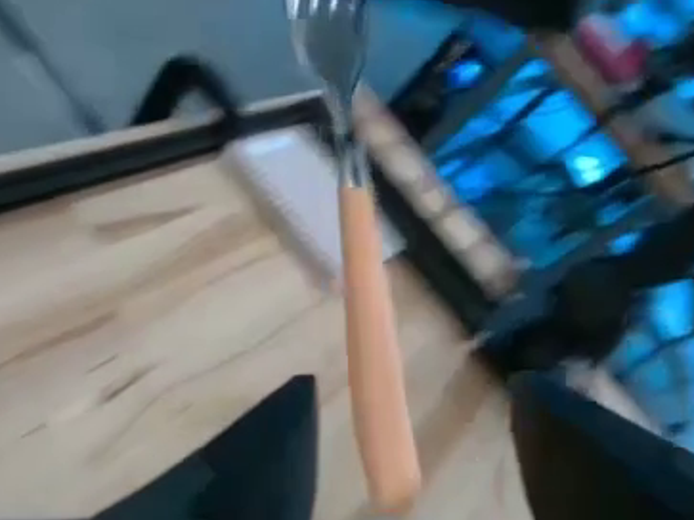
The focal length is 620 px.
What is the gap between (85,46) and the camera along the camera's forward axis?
6.401 feet

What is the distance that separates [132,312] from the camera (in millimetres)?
449

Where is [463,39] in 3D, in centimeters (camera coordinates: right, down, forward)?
(50.0, -94.5, 269.7)

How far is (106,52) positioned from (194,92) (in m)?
1.584

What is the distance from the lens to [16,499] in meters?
0.335

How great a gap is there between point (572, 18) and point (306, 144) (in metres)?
0.518

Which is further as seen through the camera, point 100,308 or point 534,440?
point 100,308

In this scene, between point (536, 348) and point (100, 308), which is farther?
point (536, 348)

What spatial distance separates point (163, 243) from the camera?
1.652 feet

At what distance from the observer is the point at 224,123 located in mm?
611

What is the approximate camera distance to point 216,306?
49.8 centimetres

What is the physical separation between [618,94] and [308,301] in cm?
164.0

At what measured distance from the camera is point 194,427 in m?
0.424

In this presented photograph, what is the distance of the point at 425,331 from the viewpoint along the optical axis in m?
0.645

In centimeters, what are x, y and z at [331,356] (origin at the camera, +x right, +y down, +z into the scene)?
(-1.3, 8.5, 54.3)

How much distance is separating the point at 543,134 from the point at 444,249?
8.269 feet

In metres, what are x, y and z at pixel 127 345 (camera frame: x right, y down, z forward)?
(-0.153, 0.060, 0.431)

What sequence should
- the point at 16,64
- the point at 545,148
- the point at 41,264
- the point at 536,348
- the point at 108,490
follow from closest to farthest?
the point at 108,490
the point at 41,264
the point at 536,348
the point at 16,64
the point at 545,148

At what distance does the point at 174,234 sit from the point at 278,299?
103mm

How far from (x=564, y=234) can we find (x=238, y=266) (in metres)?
2.802

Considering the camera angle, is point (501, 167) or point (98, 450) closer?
point (98, 450)

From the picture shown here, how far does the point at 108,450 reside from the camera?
0.381 meters

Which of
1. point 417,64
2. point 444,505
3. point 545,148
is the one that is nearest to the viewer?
point 444,505
